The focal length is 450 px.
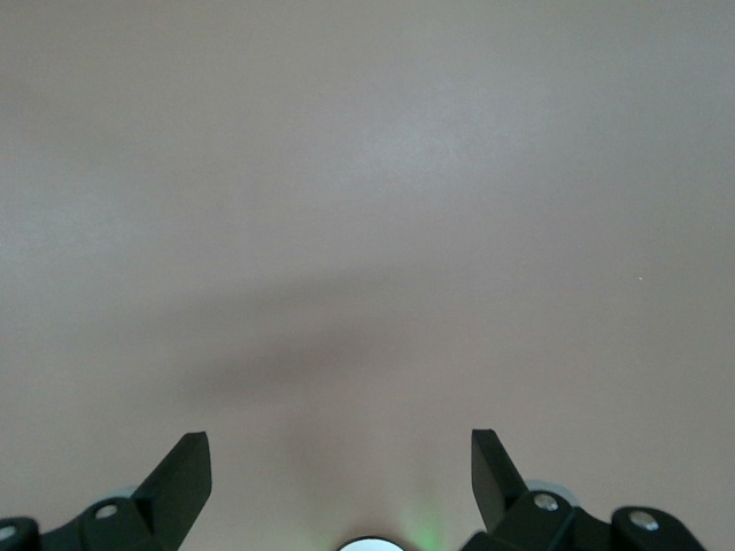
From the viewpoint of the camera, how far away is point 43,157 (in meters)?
0.63

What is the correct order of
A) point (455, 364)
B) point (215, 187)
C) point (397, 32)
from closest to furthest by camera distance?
point (397, 32) → point (215, 187) → point (455, 364)

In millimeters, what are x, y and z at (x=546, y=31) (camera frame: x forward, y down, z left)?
(596, -333, -238)

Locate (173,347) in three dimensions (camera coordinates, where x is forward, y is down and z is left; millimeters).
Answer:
(677, 107, 301)

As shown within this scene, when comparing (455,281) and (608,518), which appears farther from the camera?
(608,518)

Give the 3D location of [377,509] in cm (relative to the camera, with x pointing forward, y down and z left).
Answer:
(72.3, 38.0, -1.1)

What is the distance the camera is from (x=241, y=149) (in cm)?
62.7

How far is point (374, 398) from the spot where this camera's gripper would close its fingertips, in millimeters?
542

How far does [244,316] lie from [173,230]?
0.530ft

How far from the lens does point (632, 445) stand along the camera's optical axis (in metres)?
0.70

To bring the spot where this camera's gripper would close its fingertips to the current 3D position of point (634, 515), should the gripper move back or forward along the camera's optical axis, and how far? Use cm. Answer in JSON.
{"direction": "back", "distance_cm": 6.7}

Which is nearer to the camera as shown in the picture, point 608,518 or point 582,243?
point 582,243

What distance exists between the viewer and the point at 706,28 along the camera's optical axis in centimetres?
59.4

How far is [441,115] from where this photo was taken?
2.025ft

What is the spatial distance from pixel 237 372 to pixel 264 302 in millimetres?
121

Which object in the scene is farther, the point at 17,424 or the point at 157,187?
the point at 17,424

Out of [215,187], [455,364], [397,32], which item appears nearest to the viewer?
[397,32]

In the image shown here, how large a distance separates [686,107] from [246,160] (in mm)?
619

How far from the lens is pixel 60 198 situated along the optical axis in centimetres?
64.0

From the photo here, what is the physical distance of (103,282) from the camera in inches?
26.03

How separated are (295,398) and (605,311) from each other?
0.49 m

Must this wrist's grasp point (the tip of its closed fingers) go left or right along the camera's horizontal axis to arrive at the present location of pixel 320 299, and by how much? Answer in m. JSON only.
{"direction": "left", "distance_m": 0.063}

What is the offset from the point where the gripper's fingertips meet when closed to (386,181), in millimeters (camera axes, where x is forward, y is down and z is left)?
(471, -196, -34)

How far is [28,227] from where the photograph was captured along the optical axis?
2.124 feet

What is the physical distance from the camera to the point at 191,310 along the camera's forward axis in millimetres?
667

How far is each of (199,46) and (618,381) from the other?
0.79 metres

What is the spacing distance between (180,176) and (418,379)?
46.2 cm
